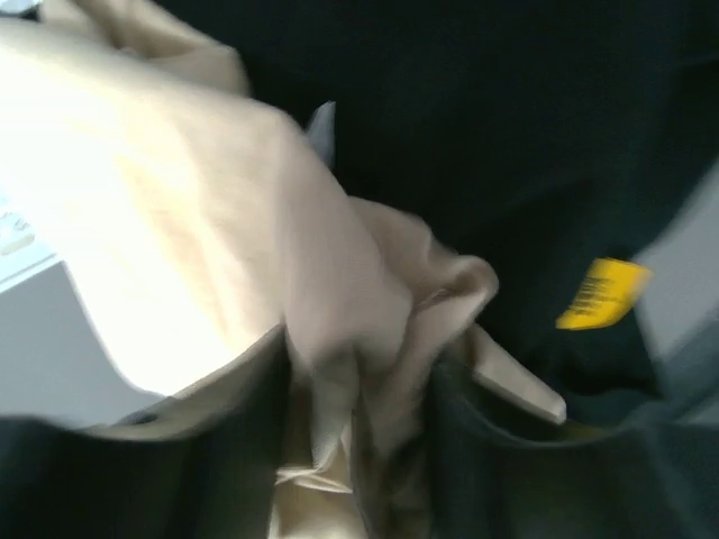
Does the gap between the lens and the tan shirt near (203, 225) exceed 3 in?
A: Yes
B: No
A: Yes
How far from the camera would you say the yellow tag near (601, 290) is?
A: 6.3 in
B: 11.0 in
A: 6.3 in
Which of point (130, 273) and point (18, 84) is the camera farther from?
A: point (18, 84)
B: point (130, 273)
B: point (130, 273)
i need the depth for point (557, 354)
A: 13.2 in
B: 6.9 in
B: 6.9 in
